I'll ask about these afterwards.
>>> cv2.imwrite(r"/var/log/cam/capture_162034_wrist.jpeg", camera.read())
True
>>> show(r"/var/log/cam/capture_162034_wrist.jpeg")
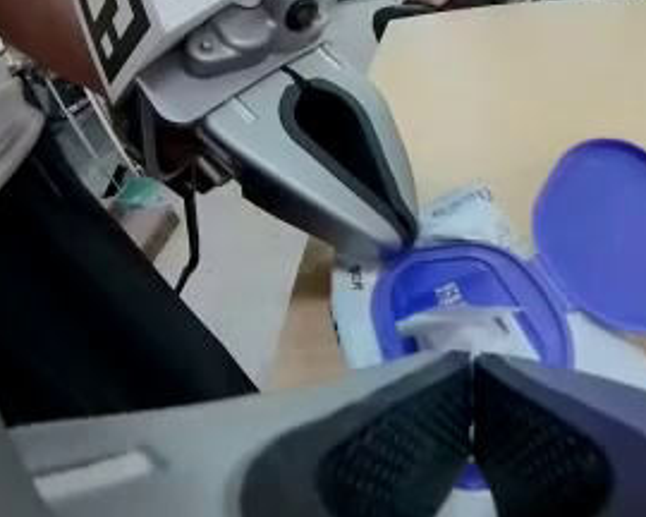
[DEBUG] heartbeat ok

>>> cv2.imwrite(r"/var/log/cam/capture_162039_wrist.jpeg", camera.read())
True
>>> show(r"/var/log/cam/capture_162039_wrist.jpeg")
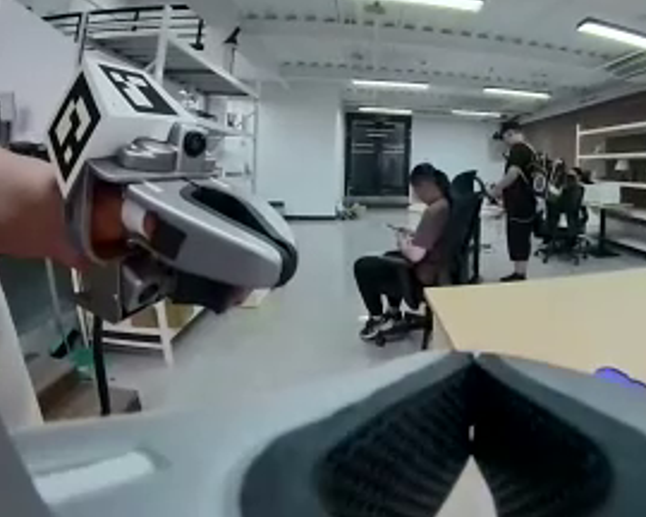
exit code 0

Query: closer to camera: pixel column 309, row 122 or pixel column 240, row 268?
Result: pixel column 240, row 268
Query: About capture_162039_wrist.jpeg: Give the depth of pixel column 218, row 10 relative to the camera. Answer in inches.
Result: 139.6 in
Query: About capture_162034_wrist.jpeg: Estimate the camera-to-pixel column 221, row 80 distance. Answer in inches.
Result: 5.9 in
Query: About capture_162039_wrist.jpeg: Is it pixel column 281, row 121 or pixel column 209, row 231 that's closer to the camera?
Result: pixel column 209, row 231
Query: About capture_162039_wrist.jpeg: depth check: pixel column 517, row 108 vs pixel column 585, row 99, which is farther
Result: pixel column 517, row 108
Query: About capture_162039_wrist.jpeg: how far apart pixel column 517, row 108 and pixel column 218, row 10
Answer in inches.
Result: 178.5 in
